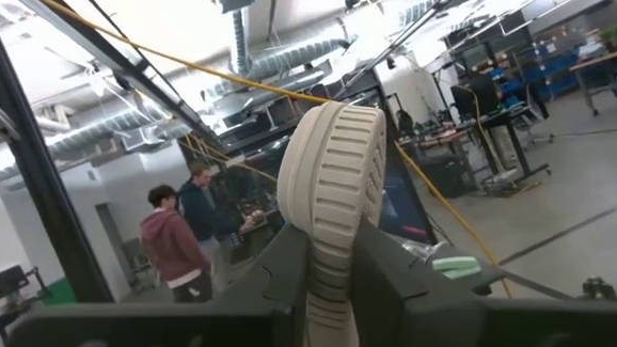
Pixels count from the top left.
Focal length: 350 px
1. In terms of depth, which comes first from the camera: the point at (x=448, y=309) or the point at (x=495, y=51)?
the point at (x=448, y=309)
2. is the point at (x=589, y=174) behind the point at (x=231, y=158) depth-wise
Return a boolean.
false
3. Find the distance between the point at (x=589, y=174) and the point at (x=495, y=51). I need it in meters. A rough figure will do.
2.2 m
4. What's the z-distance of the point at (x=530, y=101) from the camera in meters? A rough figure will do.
5.0 m
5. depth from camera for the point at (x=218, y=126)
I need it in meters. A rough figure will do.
5.8 m
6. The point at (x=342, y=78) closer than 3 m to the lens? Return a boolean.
false
